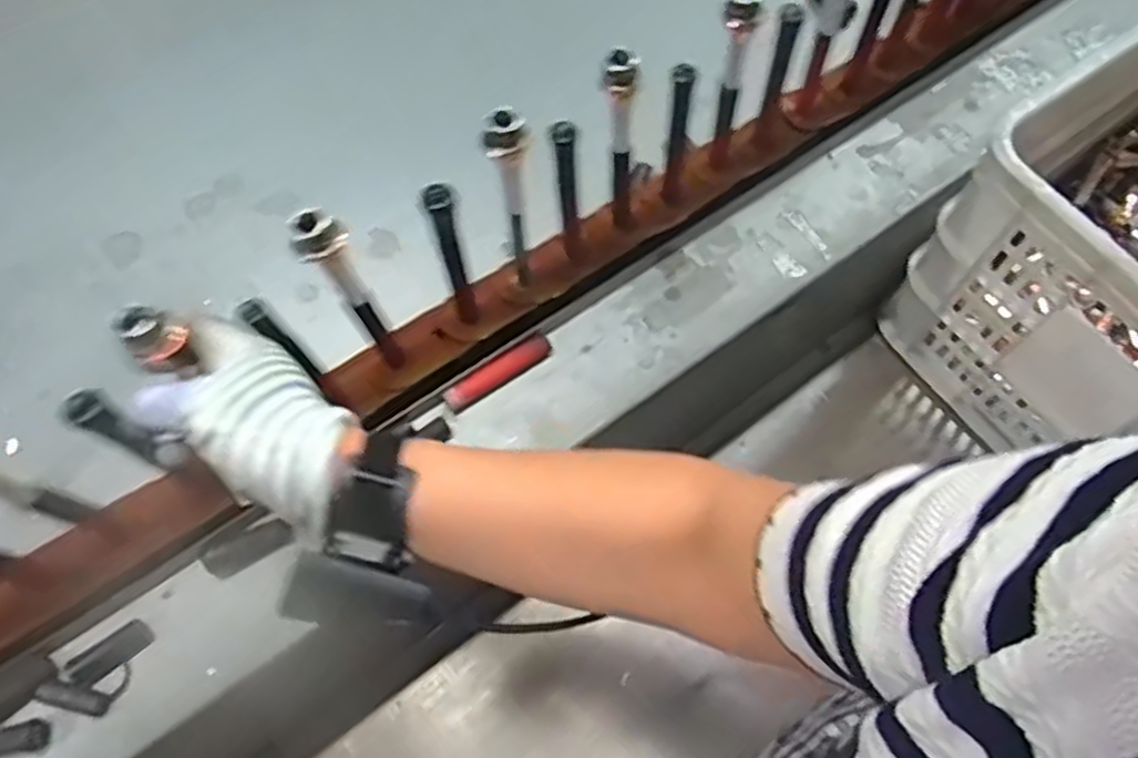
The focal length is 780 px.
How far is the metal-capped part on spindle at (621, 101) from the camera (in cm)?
51.9
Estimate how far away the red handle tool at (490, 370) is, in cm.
59.5
